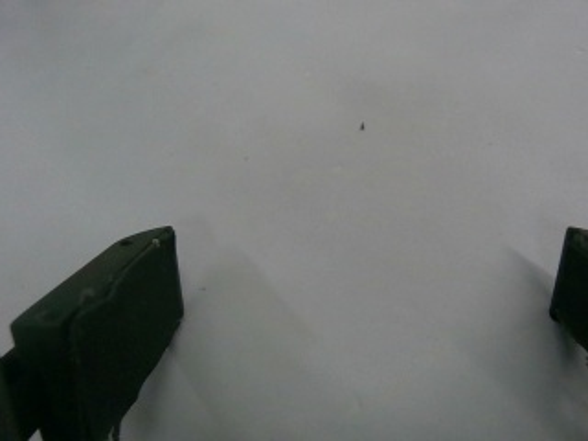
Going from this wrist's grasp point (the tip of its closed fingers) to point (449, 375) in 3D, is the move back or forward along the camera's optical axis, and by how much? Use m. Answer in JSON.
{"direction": "back", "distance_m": 0.024}

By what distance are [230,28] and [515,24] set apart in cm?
10.3

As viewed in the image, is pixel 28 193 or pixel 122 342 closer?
pixel 122 342

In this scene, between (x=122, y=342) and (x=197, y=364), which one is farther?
(x=197, y=364)

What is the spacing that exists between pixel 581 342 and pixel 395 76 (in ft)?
0.308

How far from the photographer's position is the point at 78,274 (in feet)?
0.232

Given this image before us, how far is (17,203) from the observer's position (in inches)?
4.70

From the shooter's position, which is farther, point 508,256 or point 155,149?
point 155,149

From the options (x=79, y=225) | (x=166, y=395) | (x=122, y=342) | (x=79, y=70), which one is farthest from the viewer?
(x=79, y=70)

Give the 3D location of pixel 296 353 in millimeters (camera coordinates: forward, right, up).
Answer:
(93, 1, -31)

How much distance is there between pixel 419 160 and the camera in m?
0.114

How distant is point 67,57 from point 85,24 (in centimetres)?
1.7

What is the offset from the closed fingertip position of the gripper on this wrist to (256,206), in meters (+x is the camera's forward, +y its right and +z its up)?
(0.001, -0.029, 0.012)

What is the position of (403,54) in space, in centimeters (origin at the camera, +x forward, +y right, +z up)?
(13.4, 3.8, 5.7)

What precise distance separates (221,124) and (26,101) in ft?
0.217

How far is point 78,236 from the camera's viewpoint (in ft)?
0.369

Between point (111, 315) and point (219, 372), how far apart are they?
0.114ft

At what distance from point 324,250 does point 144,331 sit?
0.047 metres

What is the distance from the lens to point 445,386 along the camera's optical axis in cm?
8.6

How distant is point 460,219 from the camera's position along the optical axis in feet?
0.342

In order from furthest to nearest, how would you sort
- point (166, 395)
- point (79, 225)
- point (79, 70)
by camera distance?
point (79, 70) > point (79, 225) > point (166, 395)

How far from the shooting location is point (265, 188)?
0.114 m

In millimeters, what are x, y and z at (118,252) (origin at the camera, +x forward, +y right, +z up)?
(77, -33, -6)

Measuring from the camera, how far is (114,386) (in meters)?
0.067

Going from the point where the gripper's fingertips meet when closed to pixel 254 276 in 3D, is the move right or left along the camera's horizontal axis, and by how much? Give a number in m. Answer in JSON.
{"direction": "left", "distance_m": 0.029}

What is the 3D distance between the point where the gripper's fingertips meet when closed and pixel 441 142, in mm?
41

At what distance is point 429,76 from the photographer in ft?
0.421
